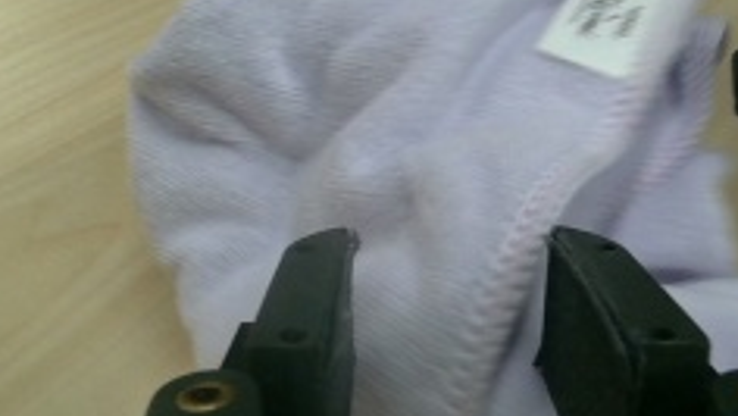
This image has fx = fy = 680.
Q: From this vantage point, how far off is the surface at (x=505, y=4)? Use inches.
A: 6.3 inches
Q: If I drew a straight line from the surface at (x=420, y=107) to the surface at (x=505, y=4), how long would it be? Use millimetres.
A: 40 millimetres
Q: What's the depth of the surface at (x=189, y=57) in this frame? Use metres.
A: 0.164 metres
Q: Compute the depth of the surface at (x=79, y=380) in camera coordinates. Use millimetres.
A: 179 millimetres
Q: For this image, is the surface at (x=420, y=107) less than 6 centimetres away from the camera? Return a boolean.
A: false
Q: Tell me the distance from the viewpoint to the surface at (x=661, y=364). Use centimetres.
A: 6.9 centimetres
